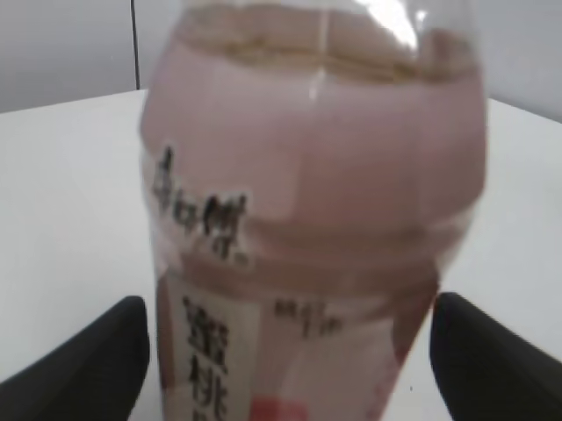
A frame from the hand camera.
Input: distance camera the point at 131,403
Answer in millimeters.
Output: The camera is 106 millimeters from the point at 131,403.
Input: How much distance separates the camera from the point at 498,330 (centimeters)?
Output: Roughly 9.5 centimeters from the viewpoint.
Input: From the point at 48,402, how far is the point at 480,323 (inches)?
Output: 3.4 inches
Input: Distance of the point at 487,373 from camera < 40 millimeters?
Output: no
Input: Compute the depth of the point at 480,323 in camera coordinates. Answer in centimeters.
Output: Its depth is about 9.8 centimeters.
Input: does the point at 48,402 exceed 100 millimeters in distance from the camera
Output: no
